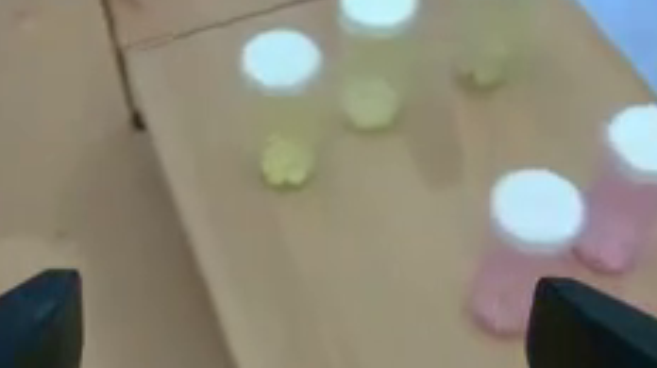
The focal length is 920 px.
To set a cup at the far left of the pair in the image, next to which object should it go, the small bottle at pixel column 649, row 137 or the white-capped bottle at pixel column 284, row 63?
Answer:
The white-capped bottle
Is the x-value of the white-capped bottle at pixel column 284, row 63 larger than that of the small bottle at pixel column 649, row 137 in the image?
Answer:
No
